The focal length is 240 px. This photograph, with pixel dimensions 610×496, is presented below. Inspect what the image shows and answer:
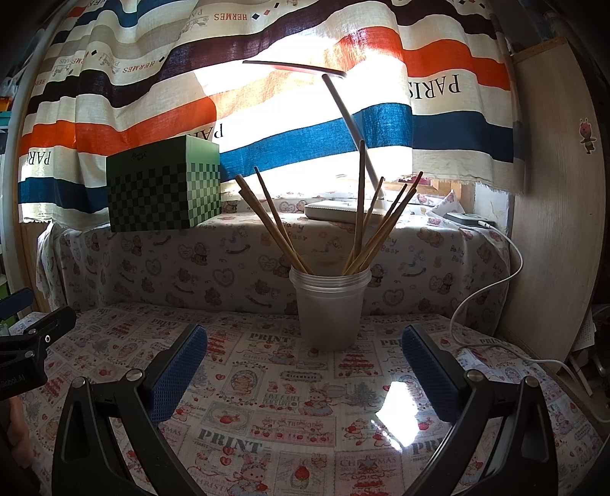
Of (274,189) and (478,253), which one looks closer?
(478,253)

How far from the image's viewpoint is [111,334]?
25.5cm

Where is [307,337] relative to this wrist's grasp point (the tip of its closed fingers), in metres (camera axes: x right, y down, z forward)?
(0.002, 0.064, 0.155)

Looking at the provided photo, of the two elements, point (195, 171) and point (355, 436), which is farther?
point (195, 171)

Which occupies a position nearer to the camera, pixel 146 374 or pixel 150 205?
pixel 146 374

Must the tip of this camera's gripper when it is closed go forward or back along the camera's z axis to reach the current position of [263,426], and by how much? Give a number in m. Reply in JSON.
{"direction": "forward", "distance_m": 0.032}

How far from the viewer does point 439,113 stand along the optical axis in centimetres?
28.8

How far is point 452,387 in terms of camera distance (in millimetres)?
57

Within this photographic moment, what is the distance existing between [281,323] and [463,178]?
0.351 m

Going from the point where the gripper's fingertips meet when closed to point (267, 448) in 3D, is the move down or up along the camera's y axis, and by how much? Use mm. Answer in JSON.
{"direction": "down", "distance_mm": 114}

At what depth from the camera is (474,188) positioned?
1.291 feet

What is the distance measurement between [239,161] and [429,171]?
353 mm

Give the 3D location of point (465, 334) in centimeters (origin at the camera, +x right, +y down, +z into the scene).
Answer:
(24.6, 11.9, 28.4)

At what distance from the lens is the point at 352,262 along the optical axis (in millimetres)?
274

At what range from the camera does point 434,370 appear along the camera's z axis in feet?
0.232

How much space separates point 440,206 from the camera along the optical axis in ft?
1.258

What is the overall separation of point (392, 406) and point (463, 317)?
0.777ft

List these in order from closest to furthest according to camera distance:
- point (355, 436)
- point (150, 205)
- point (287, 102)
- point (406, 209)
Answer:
point (355, 436), point (150, 205), point (287, 102), point (406, 209)

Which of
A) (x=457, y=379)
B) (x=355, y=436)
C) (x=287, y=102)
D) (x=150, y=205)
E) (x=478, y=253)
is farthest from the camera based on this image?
(x=287, y=102)

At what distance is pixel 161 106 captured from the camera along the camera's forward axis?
302 millimetres

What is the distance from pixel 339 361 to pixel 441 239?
23.3 centimetres

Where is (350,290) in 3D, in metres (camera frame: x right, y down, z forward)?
(0.047, 0.034, 0.241)

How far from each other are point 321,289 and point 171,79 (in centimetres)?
43.6

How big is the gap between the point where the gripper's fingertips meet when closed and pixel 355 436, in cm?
12.0

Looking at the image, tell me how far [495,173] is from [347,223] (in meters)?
0.264

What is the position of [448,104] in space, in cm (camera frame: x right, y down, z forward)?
(22.7, -24.3, 26.0)

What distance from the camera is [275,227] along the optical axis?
0.839 ft
